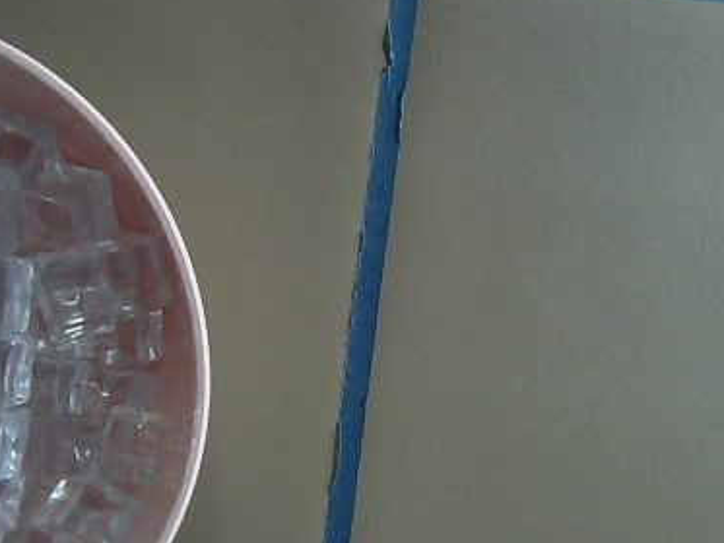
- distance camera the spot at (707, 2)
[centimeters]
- 33.8 centimeters.
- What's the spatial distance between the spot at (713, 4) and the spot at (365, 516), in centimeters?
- 23.2 centimeters.
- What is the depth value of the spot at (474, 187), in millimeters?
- 337 millimeters.
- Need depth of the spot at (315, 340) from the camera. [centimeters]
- 33.6 centimeters.
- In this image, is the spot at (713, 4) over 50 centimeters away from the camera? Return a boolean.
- False
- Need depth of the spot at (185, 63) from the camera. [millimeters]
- 332 millimeters.
